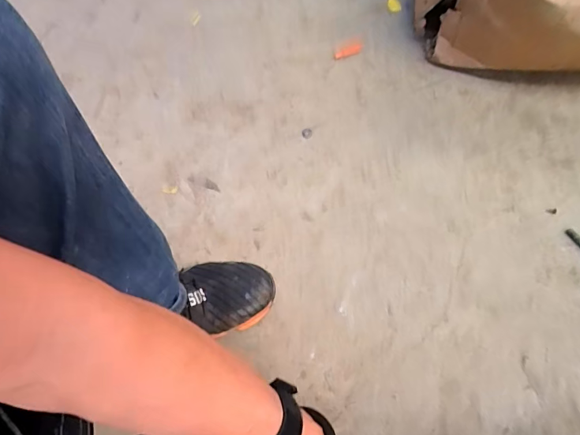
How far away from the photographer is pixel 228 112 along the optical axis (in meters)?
0.628

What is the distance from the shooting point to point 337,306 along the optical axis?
533 mm

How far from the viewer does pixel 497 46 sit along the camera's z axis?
0.556 m

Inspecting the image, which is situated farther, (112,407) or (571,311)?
(571,311)

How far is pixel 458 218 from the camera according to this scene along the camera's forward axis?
55.7cm

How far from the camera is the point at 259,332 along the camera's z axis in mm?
524

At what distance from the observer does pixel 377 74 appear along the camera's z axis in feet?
2.082

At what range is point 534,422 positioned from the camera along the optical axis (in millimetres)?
478

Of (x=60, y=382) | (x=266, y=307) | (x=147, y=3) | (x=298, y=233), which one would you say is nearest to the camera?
(x=60, y=382)

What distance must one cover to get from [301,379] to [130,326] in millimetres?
353

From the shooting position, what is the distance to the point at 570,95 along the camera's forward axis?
2.016ft

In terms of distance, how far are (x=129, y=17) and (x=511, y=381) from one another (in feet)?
2.891

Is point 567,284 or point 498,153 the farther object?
point 498,153

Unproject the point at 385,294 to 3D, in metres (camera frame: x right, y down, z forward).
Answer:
(0.137, 0.111, 0.531)

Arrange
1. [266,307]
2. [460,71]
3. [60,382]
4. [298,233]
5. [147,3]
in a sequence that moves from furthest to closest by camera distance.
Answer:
[147,3] > [460,71] > [298,233] > [266,307] > [60,382]

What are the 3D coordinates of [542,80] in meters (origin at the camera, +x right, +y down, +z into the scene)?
(0.428, -0.232, 0.624)

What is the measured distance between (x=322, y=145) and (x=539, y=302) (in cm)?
38.9

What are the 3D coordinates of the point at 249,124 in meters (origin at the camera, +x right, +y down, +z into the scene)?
(-0.069, -0.158, 0.626)

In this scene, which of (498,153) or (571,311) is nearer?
(571,311)

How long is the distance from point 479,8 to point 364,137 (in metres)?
0.245

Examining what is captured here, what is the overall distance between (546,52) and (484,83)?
9.2cm

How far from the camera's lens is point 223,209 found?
0.579 metres

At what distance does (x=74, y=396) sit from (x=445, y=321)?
1.510 ft
